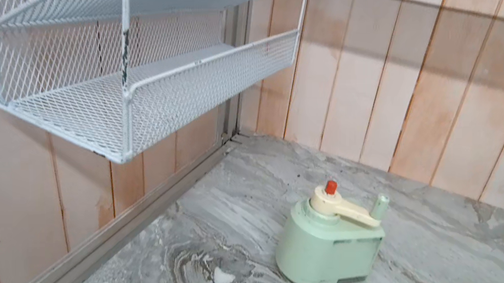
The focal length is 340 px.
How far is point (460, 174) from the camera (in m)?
0.520
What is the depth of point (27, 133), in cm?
30.3
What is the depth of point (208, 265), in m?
0.328
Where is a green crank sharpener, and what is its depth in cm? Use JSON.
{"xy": [333, 234], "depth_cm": 28.7}
